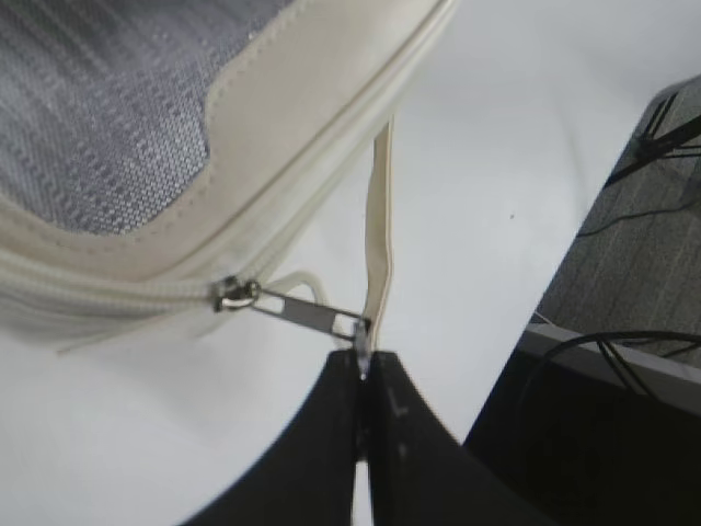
How much distance separates the camera from the point at (117,473) in centimeters? Reply in plain English.
That's 19.8 centimetres.
How much distance separates the camera from the point at (599,217) in centimeters? Reply in plain English.
That's 142.7 centimetres.
How much distance separates the camera from the point at (493,194) in centimeters? Reply in plain English.
That's 30.8 centimetres.
How much distance separates the camera from the point at (174,349) in centimeters? Reply in plain English.
That's 20.9 centimetres.
